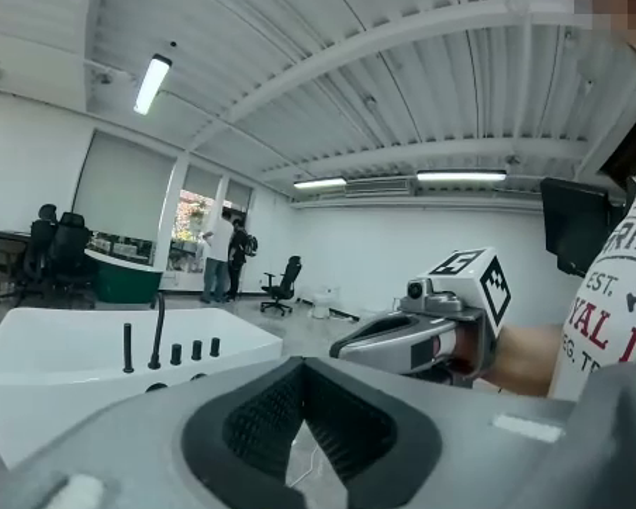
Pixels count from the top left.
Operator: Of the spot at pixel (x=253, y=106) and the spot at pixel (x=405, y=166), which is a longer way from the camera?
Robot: The spot at pixel (x=405, y=166).
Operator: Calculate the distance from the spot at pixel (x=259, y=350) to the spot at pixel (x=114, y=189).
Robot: 3.6 m.
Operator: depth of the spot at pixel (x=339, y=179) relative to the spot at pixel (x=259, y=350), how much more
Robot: 2.4 m.
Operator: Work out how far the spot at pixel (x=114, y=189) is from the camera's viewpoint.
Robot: 2.5 m.
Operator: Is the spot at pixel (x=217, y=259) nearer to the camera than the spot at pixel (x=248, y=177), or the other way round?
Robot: The spot at pixel (x=217, y=259).
